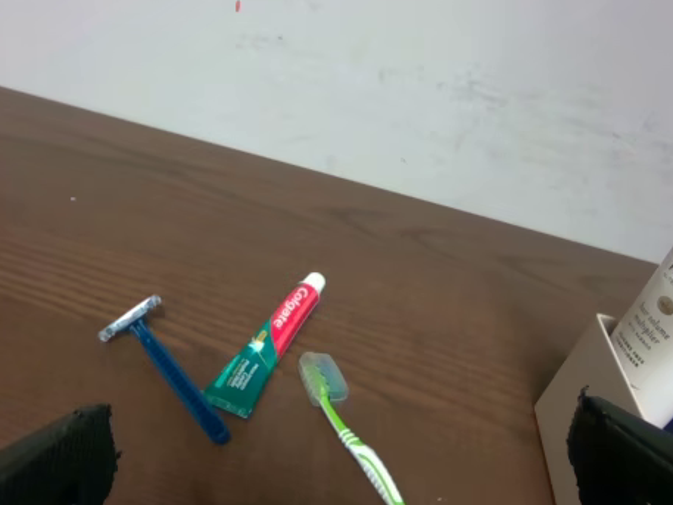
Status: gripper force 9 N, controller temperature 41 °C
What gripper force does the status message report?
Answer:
9 N
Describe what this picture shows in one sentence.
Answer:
A few toiletries, including a razor, a tube of toothpaste and a toothbrush, lie on a dark brown wooden surface, with a white box holding a container at the right and dark gripper tips at the lower edges.
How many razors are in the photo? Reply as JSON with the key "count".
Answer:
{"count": 1}
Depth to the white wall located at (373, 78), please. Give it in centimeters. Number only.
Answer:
55.5
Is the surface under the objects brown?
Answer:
Yes, the surface is brown.
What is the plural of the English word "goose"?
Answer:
Geese
